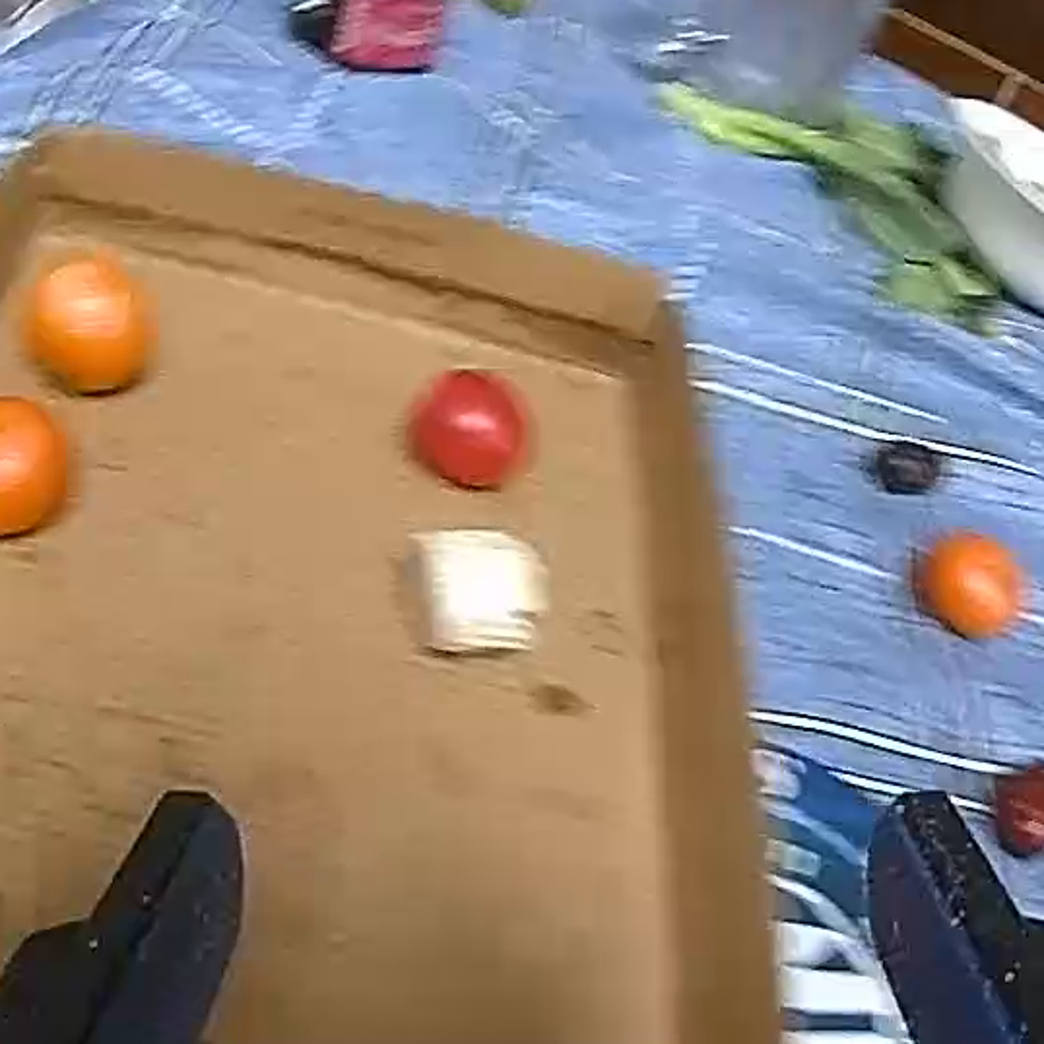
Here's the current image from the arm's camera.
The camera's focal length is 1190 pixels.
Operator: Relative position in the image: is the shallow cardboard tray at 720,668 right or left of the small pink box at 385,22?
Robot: right
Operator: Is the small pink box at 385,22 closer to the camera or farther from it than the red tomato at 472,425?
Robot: farther
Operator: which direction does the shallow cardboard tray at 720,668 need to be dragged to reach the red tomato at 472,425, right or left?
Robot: left
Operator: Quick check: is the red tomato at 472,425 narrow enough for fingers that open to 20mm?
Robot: no
